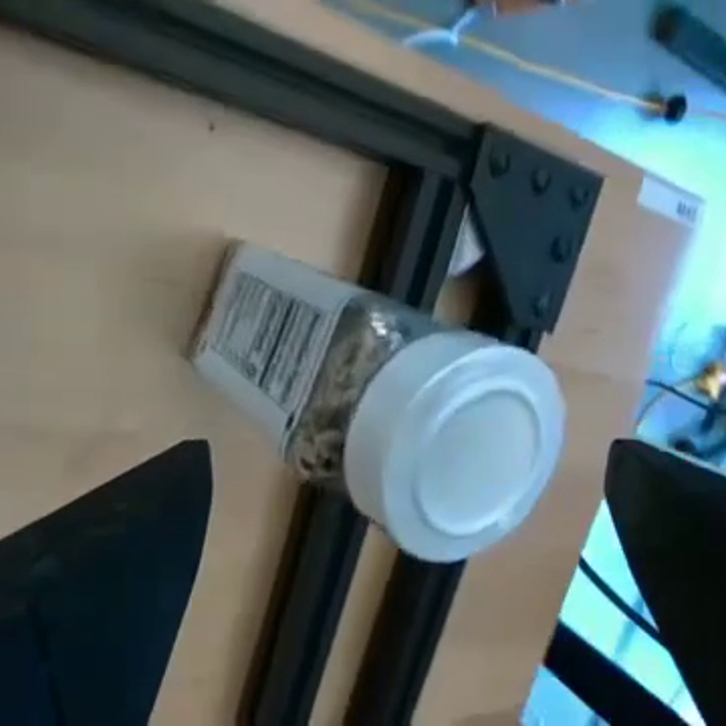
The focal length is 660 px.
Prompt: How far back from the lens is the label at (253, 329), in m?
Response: about 0.180 metres

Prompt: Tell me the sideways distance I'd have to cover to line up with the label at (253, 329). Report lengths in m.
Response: left: 0.038 metres

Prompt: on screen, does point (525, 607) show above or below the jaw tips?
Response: below

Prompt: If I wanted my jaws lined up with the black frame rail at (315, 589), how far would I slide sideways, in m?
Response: left: 0.025 metres

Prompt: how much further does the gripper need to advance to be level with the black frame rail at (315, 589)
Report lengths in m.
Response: about 0.105 metres

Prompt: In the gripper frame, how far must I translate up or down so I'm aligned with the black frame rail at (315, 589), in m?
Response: down: 0.109 metres

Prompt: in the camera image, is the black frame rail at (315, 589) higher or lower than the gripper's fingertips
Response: lower

